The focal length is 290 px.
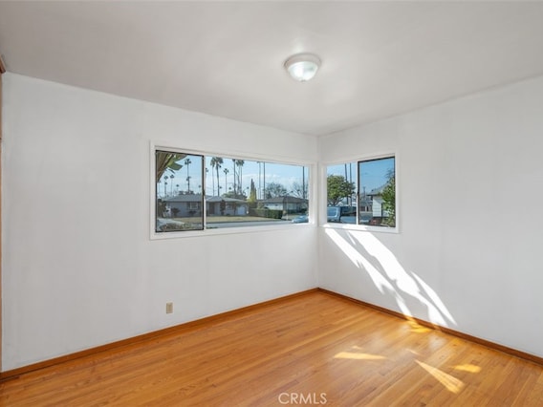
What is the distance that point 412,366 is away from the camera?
2.48 metres

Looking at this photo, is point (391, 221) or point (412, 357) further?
point (391, 221)

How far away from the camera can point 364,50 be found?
207cm

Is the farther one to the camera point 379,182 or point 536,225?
point 379,182

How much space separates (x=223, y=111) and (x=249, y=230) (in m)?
1.56

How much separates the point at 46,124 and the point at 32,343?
1.90 meters

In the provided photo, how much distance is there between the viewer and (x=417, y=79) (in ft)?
8.40

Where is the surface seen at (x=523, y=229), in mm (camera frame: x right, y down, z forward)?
(2302, 240, 2608)

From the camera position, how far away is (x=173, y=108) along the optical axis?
3.25 m

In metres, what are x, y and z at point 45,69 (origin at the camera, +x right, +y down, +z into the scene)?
(-1.84, -1.09, 2.35)

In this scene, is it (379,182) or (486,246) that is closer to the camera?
(486,246)

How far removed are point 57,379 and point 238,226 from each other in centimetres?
229

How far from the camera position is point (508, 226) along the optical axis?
2.69 meters

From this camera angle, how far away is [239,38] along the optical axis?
6.34 feet

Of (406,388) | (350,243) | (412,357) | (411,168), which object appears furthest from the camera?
(350,243)

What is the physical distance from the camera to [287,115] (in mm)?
3583

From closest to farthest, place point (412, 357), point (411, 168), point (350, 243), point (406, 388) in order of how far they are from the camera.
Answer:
1. point (406, 388)
2. point (412, 357)
3. point (411, 168)
4. point (350, 243)

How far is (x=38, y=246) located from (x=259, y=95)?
2.44m

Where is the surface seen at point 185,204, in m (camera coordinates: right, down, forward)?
(-1.02, 0.02, 3.43)

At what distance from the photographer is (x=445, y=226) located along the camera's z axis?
3146 millimetres

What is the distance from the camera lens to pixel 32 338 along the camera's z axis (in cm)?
247

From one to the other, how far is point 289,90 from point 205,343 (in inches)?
105

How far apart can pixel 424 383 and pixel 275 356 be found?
124 centimetres
